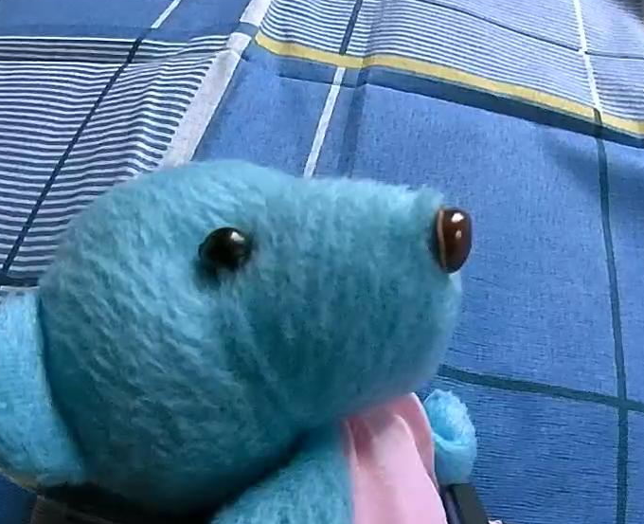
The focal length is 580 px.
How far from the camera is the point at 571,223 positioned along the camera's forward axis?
0.543 ft

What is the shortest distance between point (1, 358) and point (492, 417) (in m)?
0.106

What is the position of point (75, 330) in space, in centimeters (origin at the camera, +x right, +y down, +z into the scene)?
(-3.5, 0.9, 7.7)

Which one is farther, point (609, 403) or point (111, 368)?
point (609, 403)

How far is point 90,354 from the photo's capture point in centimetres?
7.6

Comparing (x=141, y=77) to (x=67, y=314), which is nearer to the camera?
(x=67, y=314)

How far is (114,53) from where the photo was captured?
200 mm

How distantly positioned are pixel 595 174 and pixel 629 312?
5.2cm

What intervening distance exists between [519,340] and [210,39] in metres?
0.150

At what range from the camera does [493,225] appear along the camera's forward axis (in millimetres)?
163

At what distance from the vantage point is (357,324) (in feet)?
0.250

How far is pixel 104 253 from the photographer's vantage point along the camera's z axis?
81 mm

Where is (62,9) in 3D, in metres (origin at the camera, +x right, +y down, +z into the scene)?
(-0.113, -0.113, 0.219)

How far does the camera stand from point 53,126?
17.8 centimetres

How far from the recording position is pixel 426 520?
3.24 inches

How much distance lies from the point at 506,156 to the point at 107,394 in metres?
0.145

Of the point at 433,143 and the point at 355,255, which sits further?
the point at 433,143
